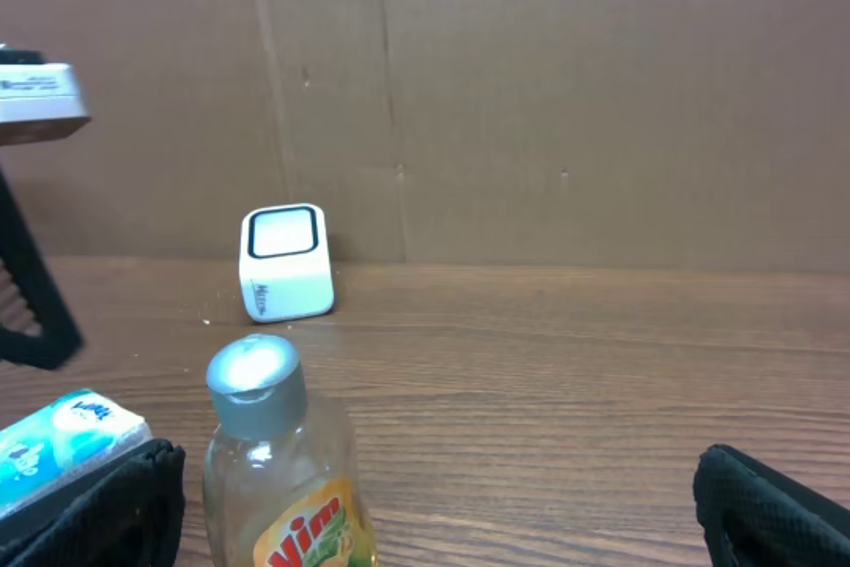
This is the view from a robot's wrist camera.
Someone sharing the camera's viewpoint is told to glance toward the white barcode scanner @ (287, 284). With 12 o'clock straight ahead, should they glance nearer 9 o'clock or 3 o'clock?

9 o'clock.

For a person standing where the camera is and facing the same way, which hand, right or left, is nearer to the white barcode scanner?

Left.

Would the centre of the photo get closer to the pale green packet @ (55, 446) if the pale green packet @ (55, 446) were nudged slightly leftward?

No.

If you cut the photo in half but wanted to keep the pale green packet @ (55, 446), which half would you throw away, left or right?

Right.

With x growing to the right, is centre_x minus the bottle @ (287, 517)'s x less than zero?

No.

